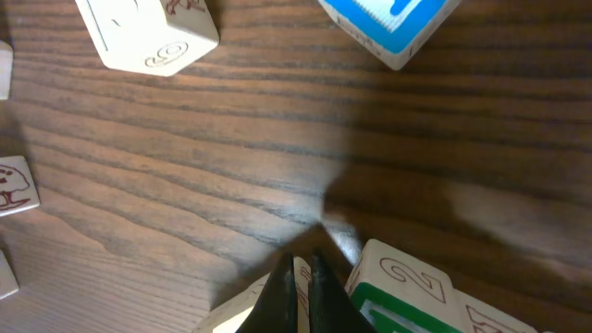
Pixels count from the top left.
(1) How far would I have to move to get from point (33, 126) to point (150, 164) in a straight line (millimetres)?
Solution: 80
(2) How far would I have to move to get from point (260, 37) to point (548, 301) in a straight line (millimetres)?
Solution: 131
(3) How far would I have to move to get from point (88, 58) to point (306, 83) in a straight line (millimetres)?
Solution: 109
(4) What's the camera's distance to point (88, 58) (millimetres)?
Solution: 141
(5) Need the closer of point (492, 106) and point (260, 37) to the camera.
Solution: point (492, 106)
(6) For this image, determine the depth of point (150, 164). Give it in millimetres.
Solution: 139
